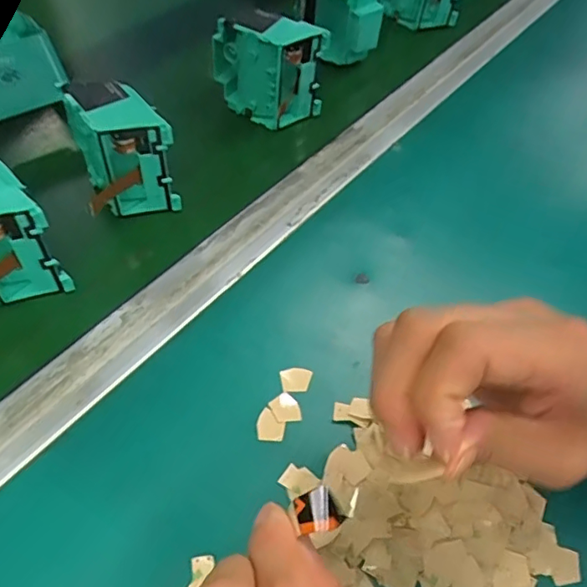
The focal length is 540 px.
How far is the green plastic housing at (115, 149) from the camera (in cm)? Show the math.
Opposite edges: (122, 82), (122, 217)
Real span ≈ 8.7 cm
Span in the image = 217 - 82 = 135 px
Distance from the camera = focal length × real span / span in the image = 540 × 8.7 / 135 = 34.8 cm
